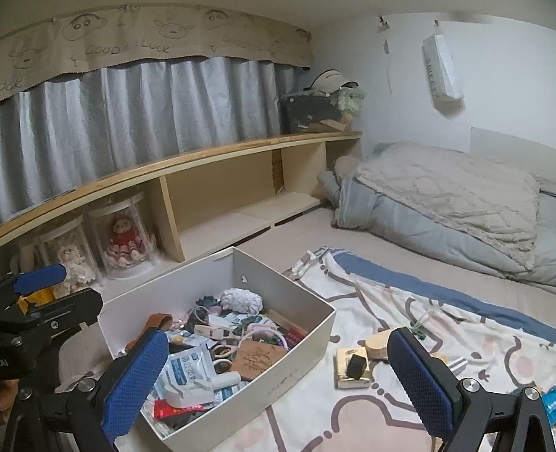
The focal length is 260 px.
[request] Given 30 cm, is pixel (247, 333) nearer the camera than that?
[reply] Nope.
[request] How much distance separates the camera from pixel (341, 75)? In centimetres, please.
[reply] Approx. 107.0 cm.
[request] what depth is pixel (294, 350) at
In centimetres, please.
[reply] Approx. 30.2 cm.
